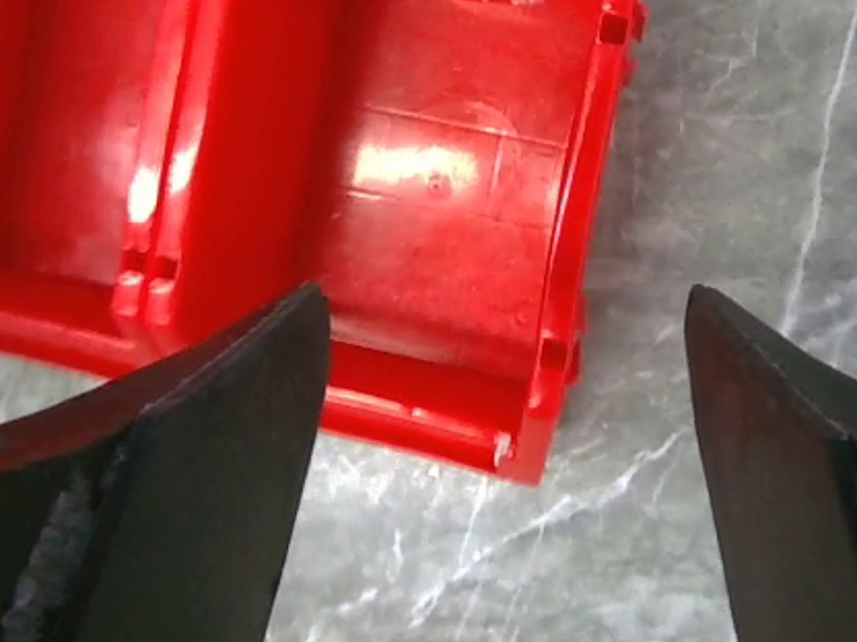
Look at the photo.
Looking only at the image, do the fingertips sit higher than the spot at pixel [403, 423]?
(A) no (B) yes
B
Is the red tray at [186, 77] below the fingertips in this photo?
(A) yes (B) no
B
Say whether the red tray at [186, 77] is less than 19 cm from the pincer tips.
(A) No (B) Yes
B
